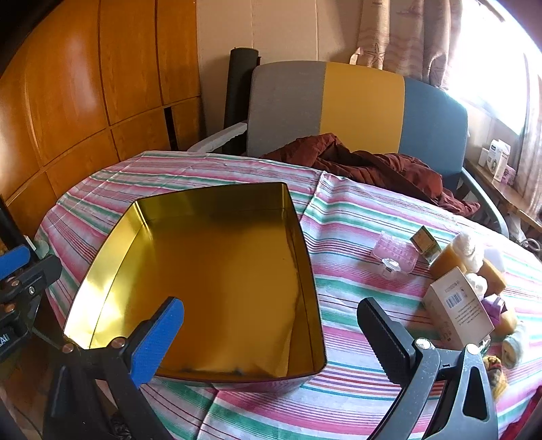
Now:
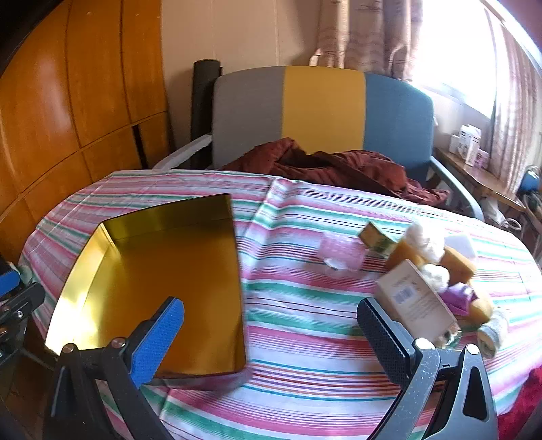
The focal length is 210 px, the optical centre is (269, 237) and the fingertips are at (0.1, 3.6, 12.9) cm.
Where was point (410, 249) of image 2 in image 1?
[455, 257]
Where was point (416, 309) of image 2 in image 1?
[463, 314]
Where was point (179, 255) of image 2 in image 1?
[224, 242]
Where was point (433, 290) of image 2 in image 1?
[478, 297]
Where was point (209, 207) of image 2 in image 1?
[260, 195]
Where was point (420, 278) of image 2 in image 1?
[468, 285]
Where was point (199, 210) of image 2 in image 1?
[247, 197]
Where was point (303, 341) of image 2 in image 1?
[362, 341]
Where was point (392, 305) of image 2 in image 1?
[444, 309]
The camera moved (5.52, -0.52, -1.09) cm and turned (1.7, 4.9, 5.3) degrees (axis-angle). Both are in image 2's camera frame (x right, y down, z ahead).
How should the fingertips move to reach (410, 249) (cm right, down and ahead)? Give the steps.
Match in image 1: (455, 257)
Lens distortion: too large to triangulate
Depth by eye ~ 23.4 cm
Right of the camera ~ 18.9 cm
Down from the camera ~ 1.6 cm
From the fingertips = (right, down, depth) - fingertips = (18.9, 1.6, 23.4) - (0.1, 3.6, 12.9) = (18.8, -2.0, 10.5) cm
Between the fingers? no
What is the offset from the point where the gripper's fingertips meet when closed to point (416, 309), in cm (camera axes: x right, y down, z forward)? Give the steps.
Match in image 1: (463, 314)
Lens distortion: too large to triangulate
Depth by eye ~ 16.5 cm
Right of the camera ~ 14.9 cm
Down from the camera ~ 7.4 cm
From the fingertips = (right, down, depth) - fingertips = (14.9, 7.4, 16.5) - (0.1, 3.6, 12.9) = (14.8, 3.8, 3.6) cm
Between the fingers? no
